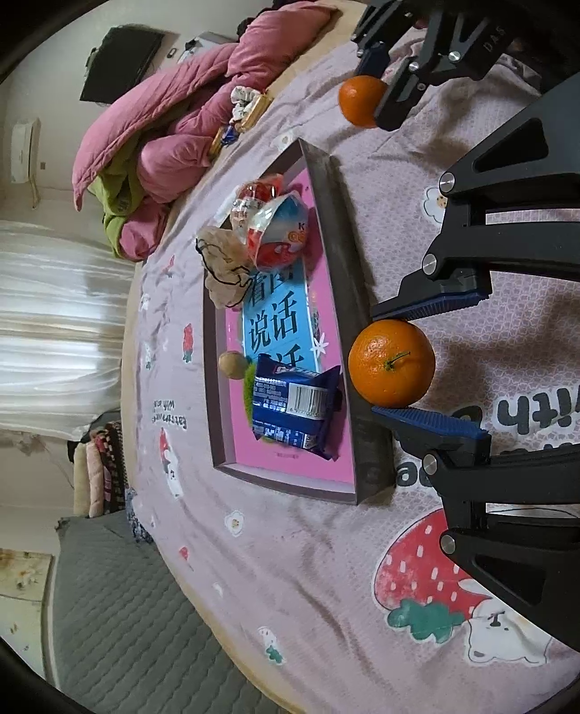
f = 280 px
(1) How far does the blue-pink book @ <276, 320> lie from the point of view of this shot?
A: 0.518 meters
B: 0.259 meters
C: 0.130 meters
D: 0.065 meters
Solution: B
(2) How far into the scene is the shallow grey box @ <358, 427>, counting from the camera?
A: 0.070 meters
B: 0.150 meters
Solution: B
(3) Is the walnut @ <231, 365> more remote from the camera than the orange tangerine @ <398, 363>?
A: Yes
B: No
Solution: A
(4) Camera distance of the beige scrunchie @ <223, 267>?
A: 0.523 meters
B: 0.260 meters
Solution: B
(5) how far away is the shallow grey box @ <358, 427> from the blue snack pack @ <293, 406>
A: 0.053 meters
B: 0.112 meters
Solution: A
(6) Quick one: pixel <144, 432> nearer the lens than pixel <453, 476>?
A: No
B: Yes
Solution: A
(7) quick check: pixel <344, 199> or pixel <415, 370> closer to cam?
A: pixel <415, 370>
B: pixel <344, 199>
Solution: A
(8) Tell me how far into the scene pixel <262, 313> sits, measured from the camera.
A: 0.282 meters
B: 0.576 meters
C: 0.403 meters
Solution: A
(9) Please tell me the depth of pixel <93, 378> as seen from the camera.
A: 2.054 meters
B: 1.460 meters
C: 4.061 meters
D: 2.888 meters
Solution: A
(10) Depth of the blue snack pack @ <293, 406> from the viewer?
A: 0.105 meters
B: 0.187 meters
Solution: B
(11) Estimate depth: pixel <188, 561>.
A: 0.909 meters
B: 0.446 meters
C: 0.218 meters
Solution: B
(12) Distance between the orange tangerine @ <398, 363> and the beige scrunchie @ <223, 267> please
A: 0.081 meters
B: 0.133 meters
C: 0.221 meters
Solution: C
